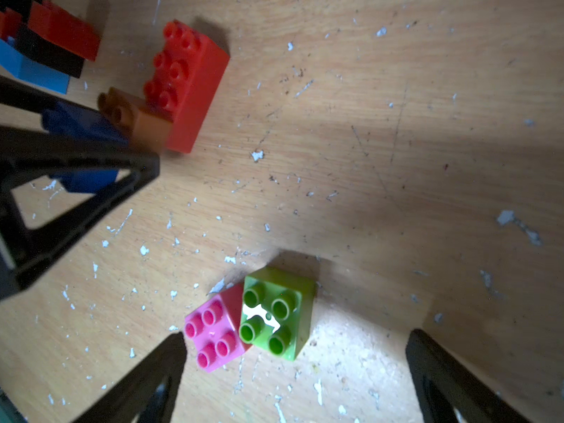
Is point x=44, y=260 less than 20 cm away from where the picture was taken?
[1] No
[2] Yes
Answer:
2
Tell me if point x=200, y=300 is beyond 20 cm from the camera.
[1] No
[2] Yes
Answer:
1
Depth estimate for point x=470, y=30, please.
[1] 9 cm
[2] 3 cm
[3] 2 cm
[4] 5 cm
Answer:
1
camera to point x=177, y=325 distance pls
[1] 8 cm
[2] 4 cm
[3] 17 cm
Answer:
3
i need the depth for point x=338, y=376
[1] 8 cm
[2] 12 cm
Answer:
2
